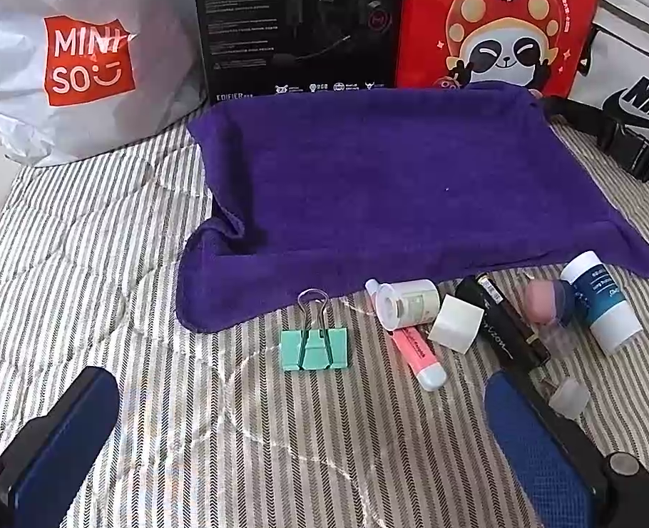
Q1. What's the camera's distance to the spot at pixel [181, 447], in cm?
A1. 23.8

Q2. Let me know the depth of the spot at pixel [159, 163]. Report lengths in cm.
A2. 40.3

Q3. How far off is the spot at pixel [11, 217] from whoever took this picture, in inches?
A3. 13.9

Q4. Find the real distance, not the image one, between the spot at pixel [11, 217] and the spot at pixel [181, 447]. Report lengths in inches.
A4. 11.7

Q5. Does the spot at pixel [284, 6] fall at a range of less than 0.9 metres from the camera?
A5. yes

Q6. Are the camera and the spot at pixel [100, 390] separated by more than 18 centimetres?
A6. no

